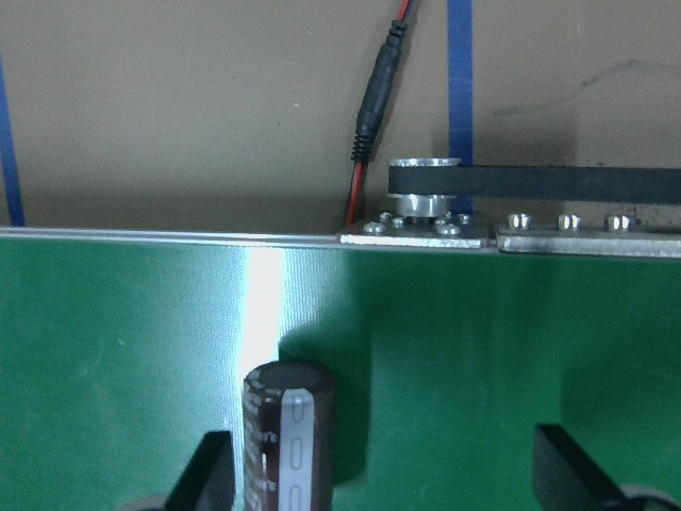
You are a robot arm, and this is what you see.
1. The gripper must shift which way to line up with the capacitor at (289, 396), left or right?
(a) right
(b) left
(b)
